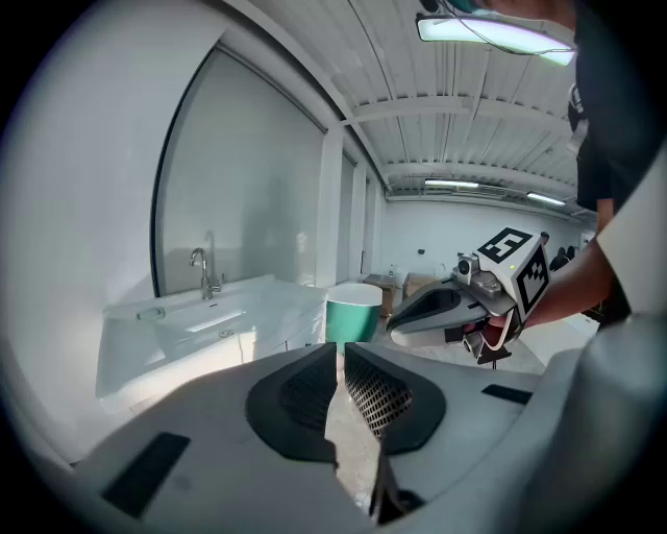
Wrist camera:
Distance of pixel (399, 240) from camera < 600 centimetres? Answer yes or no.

Yes

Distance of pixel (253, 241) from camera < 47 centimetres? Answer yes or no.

No

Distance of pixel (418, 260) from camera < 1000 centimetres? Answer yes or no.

Yes

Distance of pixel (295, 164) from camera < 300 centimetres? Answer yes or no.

Yes

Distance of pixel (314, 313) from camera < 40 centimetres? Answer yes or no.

No

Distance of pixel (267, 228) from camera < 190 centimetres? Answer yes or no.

Yes

